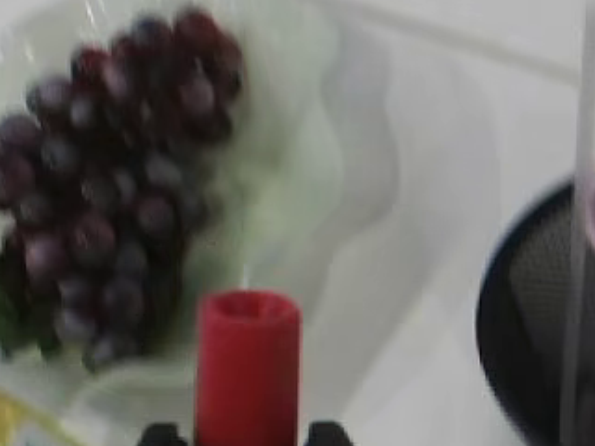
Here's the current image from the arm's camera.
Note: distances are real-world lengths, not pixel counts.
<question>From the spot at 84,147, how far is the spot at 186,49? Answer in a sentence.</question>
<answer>The real-world distance between the spot at 84,147 and the spot at 186,49 is approximately 6.1 centimetres.</answer>
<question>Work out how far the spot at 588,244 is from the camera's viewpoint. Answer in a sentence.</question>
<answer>Relative to the camera, the spot at 588,244 sits at a depth of 23.5 centimetres.</answer>
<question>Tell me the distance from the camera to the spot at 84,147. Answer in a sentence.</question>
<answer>From the viewpoint of this photo, the spot at 84,147 is 39.1 centimetres away.</answer>
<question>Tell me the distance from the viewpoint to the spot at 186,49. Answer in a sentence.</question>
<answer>The camera sees the spot at 186,49 at a depth of 39.3 centimetres.</answer>
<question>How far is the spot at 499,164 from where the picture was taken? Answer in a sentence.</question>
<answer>From the lens, the spot at 499,164 is about 37.6 centimetres away.</answer>
